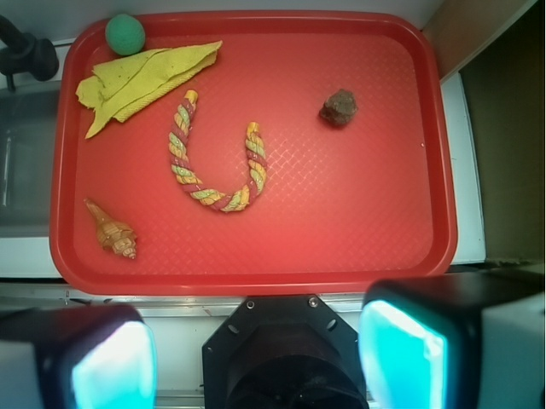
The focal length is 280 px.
faucet position in the image	(32, 58)
spatial distance point (238, 18) to the sink seen at (26, 162)	0.28 m
